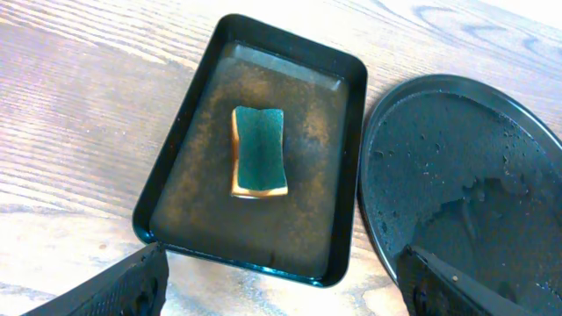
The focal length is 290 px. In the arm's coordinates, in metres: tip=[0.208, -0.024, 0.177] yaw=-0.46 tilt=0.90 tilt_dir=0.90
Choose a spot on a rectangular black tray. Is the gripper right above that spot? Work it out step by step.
Rectangular black tray: pixel (279, 236)
Spot straight below the gripper: (229, 275)
Gap right in the picture ≈ 0.046 m
Gap up in the picture ≈ 0.037 m
Picture right, in the arm's axes = (cos(yaw), sin(yaw)) = (cos(-0.46), sin(-0.46)) = (0.896, -0.444)
Picture up, in the arm's axes = (-sin(yaw), cos(yaw)) = (0.444, 0.896)
Move = gap right × picture right + gap up × picture up = 0.046 × (0.896, -0.444) + 0.037 × (0.444, 0.896) = (0.058, 0.013) m
Target = tip + move = (0.208, -0.024) + (0.058, 0.013) = (0.266, -0.011) m
Length of the move = √(0.058² + 0.013²) = 0.059 m
Lined up (within 0.02 m)? 0.059 ≥ 0.02, so no
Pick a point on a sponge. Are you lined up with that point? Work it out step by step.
Sponge: pixel (258, 175)
Spot straight below the gripper: (229, 275)
Gap right in the picture ≈ 0.018 m
Gap up in the picture ≈ 0.088 m
Picture right, in the arm's axes = (cos(yaw), sin(yaw)) = (cos(-0.46), sin(-0.46)) = (0.896, -0.444)
Picture up, in the arm's axes = (-sin(yaw), cos(yaw)) = (0.444, 0.896)
Move = gap right × picture right + gap up × picture up = 0.018 × (0.896, -0.444) + 0.088 × (0.444, 0.896) = (0.055, 0.071) m
Target = tip + move = (0.208, -0.024) + (0.055, 0.071) = (0.263, 0.047) m
Length of the move = √(0.055² + 0.071²) = 0.090 m
Lined up (within 0.02 m)? 0.090 ≥ 0.02, so no
